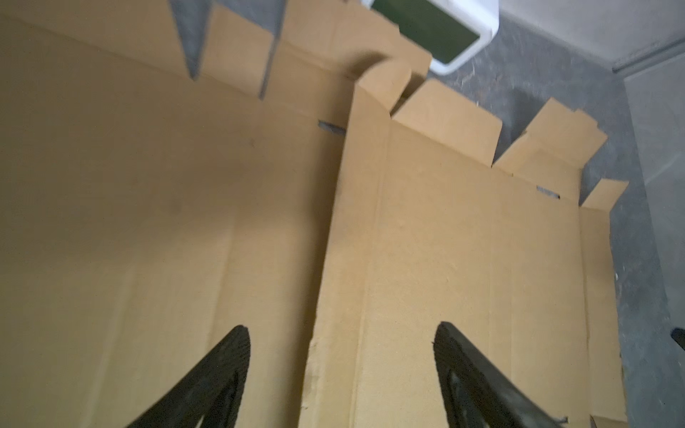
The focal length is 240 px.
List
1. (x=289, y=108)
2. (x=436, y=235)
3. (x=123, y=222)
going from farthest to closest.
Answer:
(x=436, y=235), (x=289, y=108), (x=123, y=222)

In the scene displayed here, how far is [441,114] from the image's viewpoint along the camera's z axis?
0.269 meters

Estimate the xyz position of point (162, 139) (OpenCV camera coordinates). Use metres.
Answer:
(-0.128, -0.042, 0.171)

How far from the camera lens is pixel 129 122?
0.165 m

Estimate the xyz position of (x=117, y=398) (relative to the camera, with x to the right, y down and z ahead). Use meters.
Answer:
(-0.137, 0.111, 0.146)

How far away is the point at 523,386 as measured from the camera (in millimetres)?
281

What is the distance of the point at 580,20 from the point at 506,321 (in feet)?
1.699

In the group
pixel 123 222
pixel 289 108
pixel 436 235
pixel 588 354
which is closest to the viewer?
pixel 123 222

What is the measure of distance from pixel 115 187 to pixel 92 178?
0.013 metres

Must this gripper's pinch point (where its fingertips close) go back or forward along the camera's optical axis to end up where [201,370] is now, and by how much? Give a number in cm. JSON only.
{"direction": "back", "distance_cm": 2.1}

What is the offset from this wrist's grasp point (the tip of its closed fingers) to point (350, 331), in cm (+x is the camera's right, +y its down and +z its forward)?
(0.8, 5.3, 11.3)

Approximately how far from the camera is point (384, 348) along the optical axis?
217mm

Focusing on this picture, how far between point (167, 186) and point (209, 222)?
36 millimetres

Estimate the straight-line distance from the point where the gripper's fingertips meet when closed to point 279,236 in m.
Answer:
0.115

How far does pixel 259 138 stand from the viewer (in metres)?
0.198

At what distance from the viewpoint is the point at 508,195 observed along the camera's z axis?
31.4 cm

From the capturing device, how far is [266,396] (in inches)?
6.94

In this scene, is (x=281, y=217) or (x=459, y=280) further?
(x=459, y=280)

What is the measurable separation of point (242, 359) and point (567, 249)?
0.450m

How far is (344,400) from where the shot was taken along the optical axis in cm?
19.7

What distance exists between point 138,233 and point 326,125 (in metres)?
0.162

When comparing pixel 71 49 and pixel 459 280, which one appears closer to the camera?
pixel 71 49

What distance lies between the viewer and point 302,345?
19.0 cm

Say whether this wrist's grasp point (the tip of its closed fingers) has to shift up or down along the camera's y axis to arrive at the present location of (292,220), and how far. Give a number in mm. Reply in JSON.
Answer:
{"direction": "up", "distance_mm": 37}

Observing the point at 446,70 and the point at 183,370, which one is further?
the point at 446,70

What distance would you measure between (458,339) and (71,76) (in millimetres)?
257

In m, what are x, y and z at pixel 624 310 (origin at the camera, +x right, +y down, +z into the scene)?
(0.462, 0.167, 0.393)
